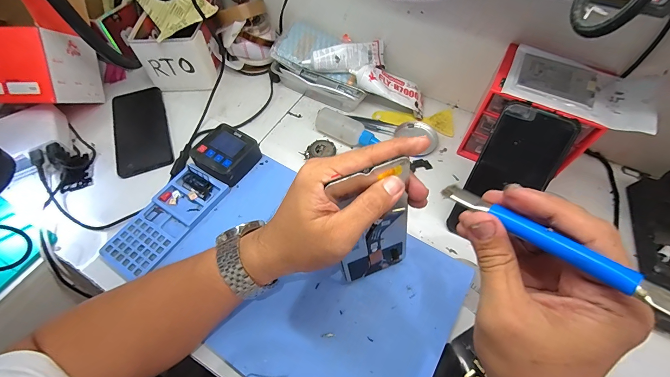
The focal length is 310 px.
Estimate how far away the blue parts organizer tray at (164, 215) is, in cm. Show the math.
Edge pixels: (113, 270), (209, 175)
True span parallel to the image plane ≈ 16.7 cm
Span in the image = √((209 - 113)² + (270 - 175)²) = 135 px
Depth = focal length · true span / span in the image = 310 · 16.7 / 135 = 38.3 cm
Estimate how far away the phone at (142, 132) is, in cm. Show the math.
Edge pixels: (133, 92), (146, 172)
True span parallel to the image plane ≈ 12.5 cm
Span in the image = √((146 - 133)² + (172 - 92)²) = 81 px
Depth = focal length · true span / span in the image = 310 · 12.5 / 81 = 47.8 cm
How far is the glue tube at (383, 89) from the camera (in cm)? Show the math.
Edge pixels: (350, 70), (422, 108)
True span parallel to the image plane ≈ 12.6 cm
Span in the image = √((422 - 350)² + (108 - 70)²) = 81 px
Depth = focal length · true span / span in the image = 310 · 12.6 / 81 = 48.2 cm
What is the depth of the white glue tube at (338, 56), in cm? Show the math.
Edge pixels: (302, 61), (383, 54)
True span parallel to the image plane ≈ 12.7 cm
Span in the image = √((383 - 302)² + (61 - 54)²) = 81 px
Depth = focal length · true span / span in the image = 310 · 12.7 / 81 = 48.6 cm
